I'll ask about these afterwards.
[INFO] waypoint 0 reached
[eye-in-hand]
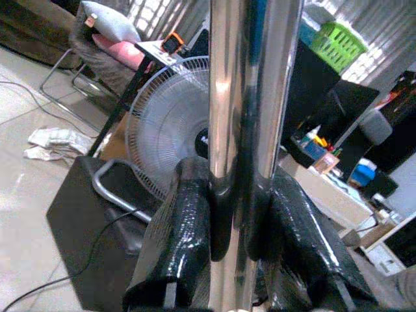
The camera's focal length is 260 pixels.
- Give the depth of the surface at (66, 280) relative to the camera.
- ~85.0 centimetres.
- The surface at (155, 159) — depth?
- ~77.5 centimetres.
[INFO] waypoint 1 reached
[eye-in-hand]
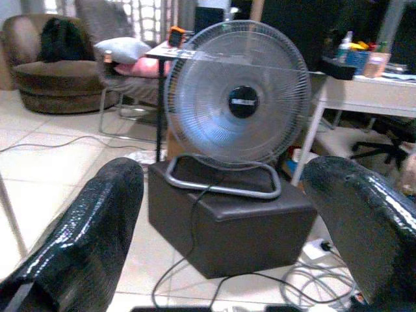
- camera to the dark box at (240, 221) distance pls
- ~85.0 centimetres.
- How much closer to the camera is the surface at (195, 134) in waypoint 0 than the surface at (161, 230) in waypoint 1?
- 35.9 centimetres.
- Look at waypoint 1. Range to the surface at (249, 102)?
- ~80.6 centimetres.
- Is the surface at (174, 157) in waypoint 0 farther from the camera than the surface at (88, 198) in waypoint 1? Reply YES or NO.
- YES.
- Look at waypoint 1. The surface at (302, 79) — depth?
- ~84.4 centimetres.
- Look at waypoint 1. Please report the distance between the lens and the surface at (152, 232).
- ~112.8 centimetres.
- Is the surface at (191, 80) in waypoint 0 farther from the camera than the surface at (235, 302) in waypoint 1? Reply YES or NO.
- NO.
